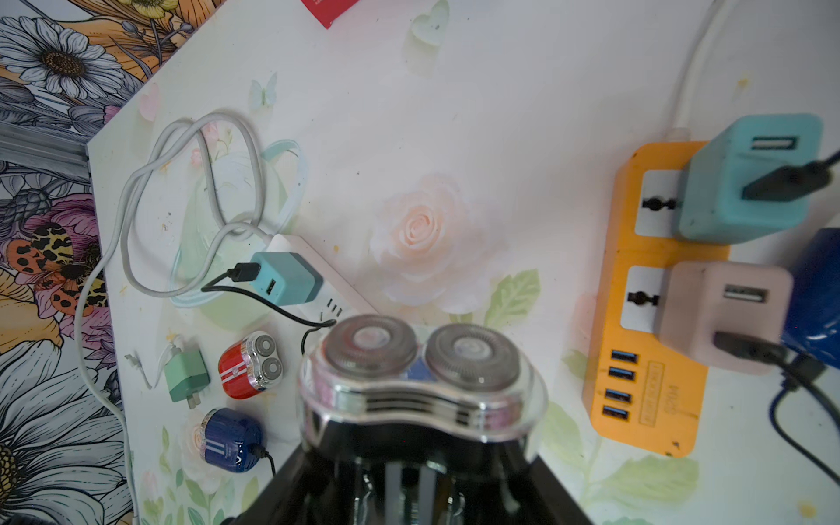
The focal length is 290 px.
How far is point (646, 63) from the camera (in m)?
0.189
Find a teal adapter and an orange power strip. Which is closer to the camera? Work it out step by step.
Teal adapter: pixel (287, 281), depth ≈ 22.5 cm
Orange power strip: pixel (643, 398), depth ≈ 16.7 cm
Depths: 16.7 < 22.5
Closer: orange power strip
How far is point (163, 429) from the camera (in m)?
0.409
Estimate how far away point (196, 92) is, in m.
0.373
